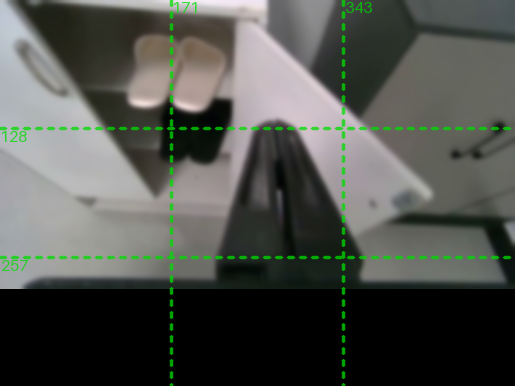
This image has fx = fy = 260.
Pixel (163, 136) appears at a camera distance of 31.0 inches.
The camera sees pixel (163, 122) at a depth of 31.1 inches.
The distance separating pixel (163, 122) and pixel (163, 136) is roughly 1.7 inches.
